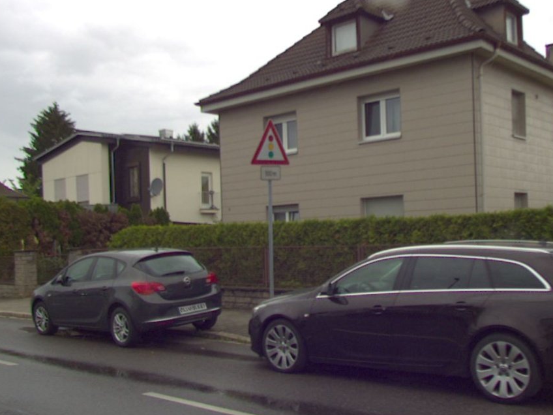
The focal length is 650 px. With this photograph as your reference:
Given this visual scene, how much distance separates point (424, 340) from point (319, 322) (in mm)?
1300

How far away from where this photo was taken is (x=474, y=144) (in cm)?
1642

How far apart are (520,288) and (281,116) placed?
1576 centimetres

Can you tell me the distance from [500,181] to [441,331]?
11982 millimetres

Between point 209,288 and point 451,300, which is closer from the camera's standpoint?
point 451,300

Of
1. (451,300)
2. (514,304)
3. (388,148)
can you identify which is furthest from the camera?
(388,148)

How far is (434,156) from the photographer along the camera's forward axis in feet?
56.3

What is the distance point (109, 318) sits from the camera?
34.1 ft

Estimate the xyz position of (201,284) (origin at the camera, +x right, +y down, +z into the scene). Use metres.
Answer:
(-1.21, 1.20, 10.50)

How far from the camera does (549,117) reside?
20.2 meters

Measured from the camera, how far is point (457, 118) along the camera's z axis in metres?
16.7

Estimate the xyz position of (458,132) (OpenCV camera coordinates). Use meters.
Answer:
(4.69, -1.86, 16.68)

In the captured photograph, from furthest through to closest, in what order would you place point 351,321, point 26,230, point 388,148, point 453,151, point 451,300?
point 26,230, point 388,148, point 453,151, point 351,321, point 451,300

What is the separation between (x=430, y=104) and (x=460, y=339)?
1202 cm

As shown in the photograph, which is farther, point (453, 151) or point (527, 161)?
point (527, 161)

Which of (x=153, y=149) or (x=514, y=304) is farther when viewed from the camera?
(x=153, y=149)

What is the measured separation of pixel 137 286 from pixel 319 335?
3.76m

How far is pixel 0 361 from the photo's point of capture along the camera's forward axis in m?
21.3

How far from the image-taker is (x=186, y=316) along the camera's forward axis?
33.0ft

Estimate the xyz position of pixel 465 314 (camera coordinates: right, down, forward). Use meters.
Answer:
(1.84, 1.01, 6.25)

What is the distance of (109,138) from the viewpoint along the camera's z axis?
34628 mm

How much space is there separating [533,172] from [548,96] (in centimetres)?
282

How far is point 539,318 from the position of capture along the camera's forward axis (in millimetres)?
5827
